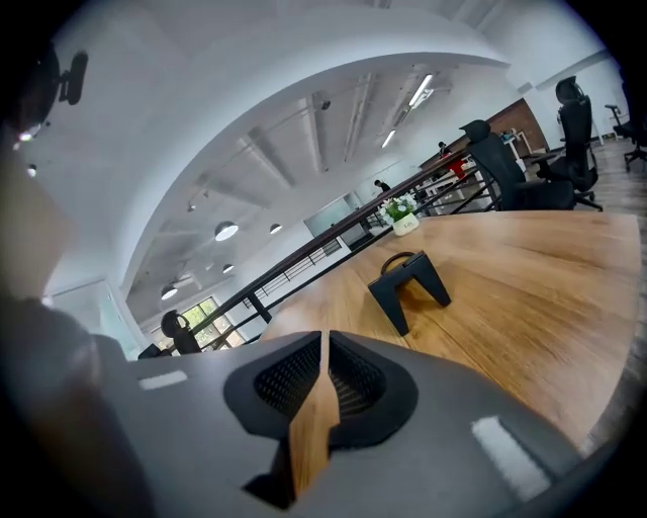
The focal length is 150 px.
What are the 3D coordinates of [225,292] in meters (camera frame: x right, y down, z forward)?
(-4.389, 1.552, 5.985)

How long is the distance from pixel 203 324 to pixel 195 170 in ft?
4.573

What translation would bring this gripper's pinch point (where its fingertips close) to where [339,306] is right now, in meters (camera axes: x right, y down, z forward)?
(0.051, 0.102, 0.369)

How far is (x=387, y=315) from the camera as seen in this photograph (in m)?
0.245

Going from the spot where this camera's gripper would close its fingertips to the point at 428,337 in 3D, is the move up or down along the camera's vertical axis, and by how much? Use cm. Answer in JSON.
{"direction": "down", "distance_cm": 7.1}

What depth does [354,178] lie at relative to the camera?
578.6 cm

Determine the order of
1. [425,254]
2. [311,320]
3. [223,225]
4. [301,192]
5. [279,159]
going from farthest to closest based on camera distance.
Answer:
[301,192], [279,159], [223,225], [311,320], [425,254]

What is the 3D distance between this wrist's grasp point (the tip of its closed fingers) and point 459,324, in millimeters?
224

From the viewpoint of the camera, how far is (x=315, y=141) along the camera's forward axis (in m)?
3.788

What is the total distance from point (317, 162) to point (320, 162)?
0.653 ft

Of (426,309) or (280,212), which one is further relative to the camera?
(280,212)

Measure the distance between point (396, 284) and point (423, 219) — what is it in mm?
687

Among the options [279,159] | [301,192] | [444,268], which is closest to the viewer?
[444,268]

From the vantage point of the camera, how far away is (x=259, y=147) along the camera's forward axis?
2.957m

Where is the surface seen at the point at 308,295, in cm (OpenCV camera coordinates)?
(-8.4, 19.4, 76.2)

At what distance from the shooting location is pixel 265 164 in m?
3.675

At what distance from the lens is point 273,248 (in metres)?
6.283

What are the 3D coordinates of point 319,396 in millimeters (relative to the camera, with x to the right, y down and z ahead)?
(-9, 234, 207)

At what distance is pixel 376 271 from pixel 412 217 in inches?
14.54

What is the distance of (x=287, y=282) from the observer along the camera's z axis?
246.82 inches

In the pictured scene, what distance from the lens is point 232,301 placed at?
1155mm

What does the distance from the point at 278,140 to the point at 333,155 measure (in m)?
2.714

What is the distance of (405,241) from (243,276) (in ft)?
22.322

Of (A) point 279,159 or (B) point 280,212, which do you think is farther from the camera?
(B) point 280,212

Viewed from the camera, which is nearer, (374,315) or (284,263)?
(374,315)

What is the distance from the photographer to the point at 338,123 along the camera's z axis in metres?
3.493

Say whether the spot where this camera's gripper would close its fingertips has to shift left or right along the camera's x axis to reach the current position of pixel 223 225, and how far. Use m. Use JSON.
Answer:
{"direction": "left", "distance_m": 2.004}
